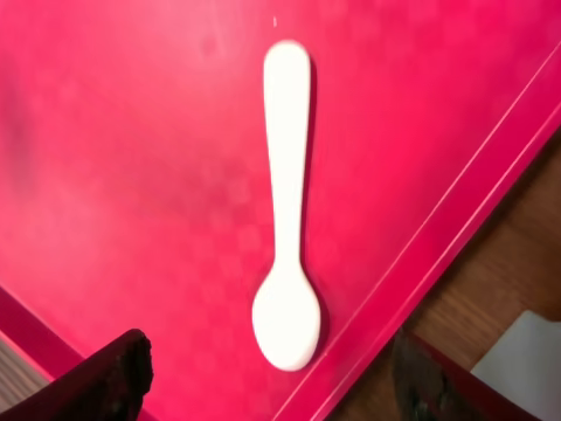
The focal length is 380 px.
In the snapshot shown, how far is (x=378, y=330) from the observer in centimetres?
17.1

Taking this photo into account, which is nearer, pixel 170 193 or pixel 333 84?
pixel 333 84

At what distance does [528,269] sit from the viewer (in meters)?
0.170

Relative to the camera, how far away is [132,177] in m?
0.206

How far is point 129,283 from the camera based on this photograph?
8.33 inches

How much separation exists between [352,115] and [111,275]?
0.517 feet

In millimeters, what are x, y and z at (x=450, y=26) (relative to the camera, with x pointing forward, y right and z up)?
(167, 75, 81)

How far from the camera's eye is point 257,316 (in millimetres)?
188

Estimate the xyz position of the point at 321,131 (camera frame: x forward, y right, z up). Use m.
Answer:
(0.183, 0.020, 0.038)

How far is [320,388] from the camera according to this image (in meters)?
0.185

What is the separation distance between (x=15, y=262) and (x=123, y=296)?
7.7cm

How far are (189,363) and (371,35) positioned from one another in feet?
0.627

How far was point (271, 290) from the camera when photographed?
186 millimetres

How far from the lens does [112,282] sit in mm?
214

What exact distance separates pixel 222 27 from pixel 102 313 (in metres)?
0.172

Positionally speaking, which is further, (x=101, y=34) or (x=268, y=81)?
(x=101, y=34)

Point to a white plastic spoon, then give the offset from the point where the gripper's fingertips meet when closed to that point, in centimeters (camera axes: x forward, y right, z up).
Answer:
(288,222), offset (8.9, 0.6, 2.9)
